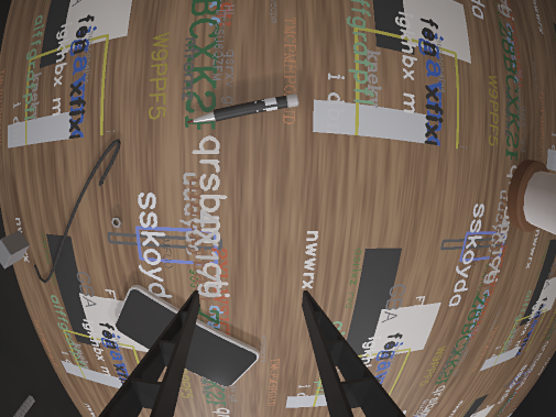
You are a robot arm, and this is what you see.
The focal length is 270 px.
Seen from the camera, the pen at [249, 108] lies at a depth of 0.204 m.
Seen from the camera, the nut at [115, 223] lies at a depth of 0.226 m.
The range from the camera to the block at [11, 249] is 0.198 m.
